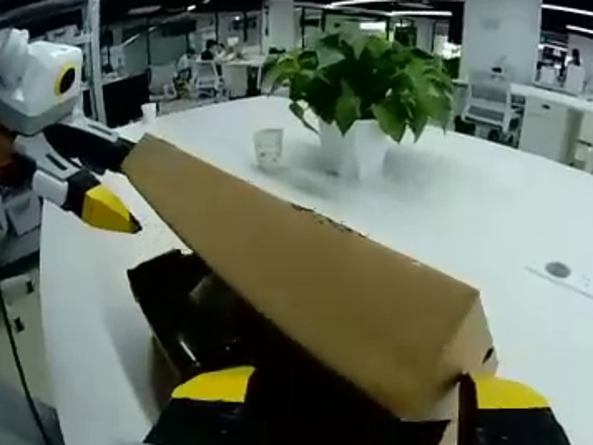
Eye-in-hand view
Of the two, the surface at (x=507, y=173) and the surface at (x=547, y=440), which is closest to the camera?
the surface at (x=547, y=440)
How far is the surface at (x=507, y=173) away from the surface at (x=100, y=394)?
88.9 centimeters
is the surface at (x=550, y=299) further away than 20 centimeters from cam
yes
farther from camera: the surface at (x=145, y=65) or the surface at (x=100, y=394)?
the surface at (x=145, y=65)
Quick one: depth of the surface at (x=377, y=215)?
57.7 centimeters
Report the depth value at the surface at (x=587, y=371).
24.5 centimeters
need distance the surface at (x=145, y=65) to the surface at (x=587, y=371)
717.6 centimeters
